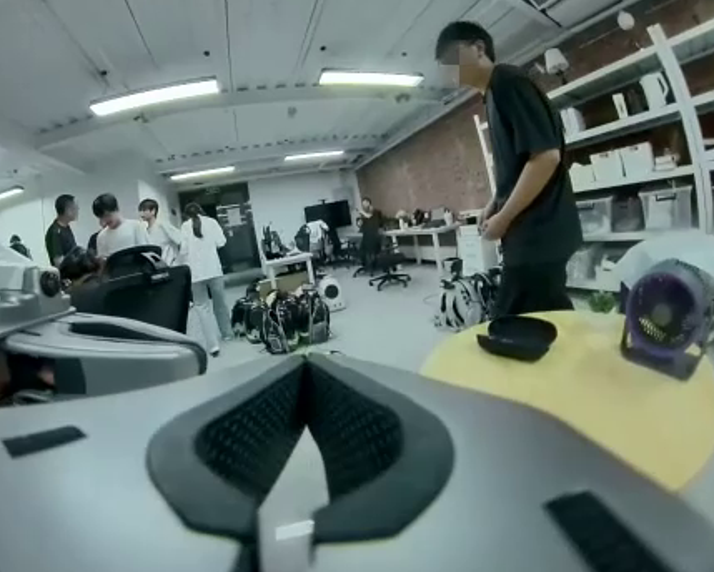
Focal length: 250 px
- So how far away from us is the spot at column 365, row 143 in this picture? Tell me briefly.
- It's about 4.75 m away.
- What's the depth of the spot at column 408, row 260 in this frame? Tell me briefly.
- Close to 5.33 m.
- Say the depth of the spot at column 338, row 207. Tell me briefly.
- Close to 4.94 m.
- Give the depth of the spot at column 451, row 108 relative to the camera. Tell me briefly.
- Around 3.18 m.
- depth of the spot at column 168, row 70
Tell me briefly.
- The depth is 1.36 m.
